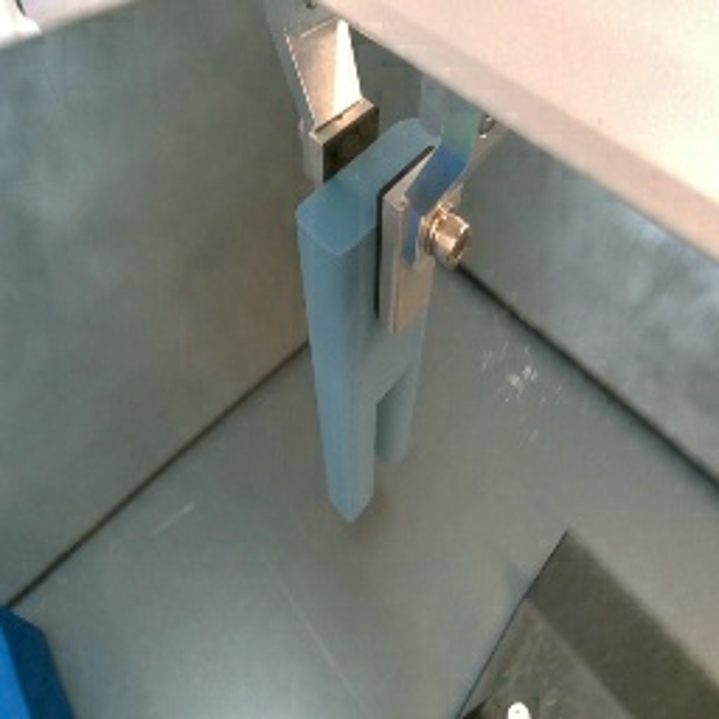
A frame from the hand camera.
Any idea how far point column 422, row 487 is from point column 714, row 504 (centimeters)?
20.2
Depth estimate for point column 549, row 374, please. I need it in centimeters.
35.0
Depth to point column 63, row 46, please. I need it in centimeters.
25.9
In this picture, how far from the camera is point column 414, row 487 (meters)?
0.302
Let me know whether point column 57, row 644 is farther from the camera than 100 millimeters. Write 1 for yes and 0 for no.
1
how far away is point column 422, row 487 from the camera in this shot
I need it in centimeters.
30.2
